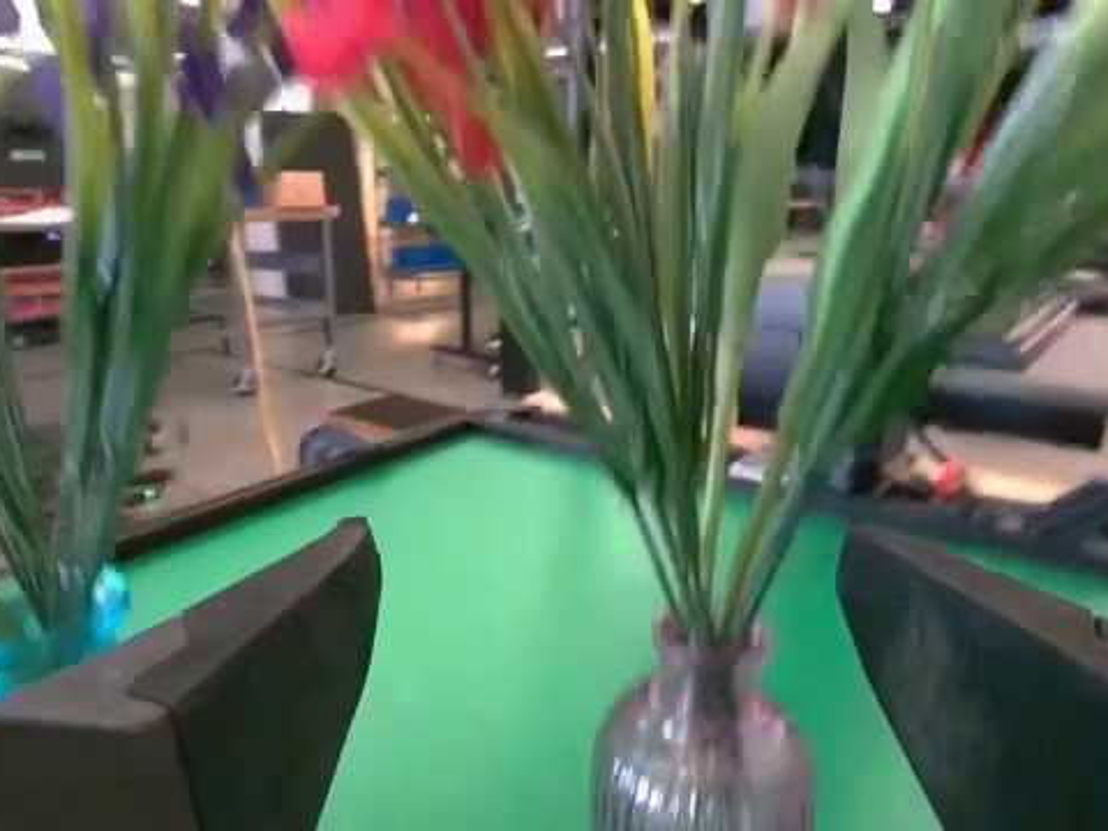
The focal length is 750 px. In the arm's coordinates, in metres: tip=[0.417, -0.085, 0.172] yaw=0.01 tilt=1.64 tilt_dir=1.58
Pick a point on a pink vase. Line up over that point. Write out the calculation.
Pink vase: pixel (700, 739)
Spot straight below the gripper: below the picture
Gap right in the picture ≈ 0.032 m
Gap up in the picture ≈ 0.055 m
Picture right, in the arm's axes = (cos(yaw), sin(yaw)) = (cos(0.01), sin(0.01)) = (1.000, 0.010)
Picture up, in the arm's axes = (-sin(yaw), cos(yaw)) = (-0.010, 1.000)
Move = gap right · picture right + gap up · picture up = 0.032 · (1.000, 0.010) + 0.055 · (-0.010, 1.000) = (0.031, 0.055) m
Target = tip + move = (0.417, -0.085) + (0.031, 0.055) = (0.448, -0.030) m
Length of the move = √(0.031² + 0.055²) = 0.063 m
Already lined up (within 0.02 m)? 0.063 ≥ 0.02, so no
